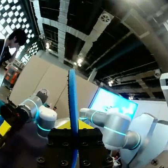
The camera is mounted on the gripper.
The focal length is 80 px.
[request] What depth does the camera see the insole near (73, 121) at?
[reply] 0.08 m
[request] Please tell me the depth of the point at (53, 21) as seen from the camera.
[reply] 4.66 m
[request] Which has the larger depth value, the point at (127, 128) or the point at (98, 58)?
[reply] The point at (98, 58)
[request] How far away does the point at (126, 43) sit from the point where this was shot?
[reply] 4.38 m
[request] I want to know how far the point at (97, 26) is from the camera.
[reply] 4.19 m
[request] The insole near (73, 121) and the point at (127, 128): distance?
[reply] 0.33 m
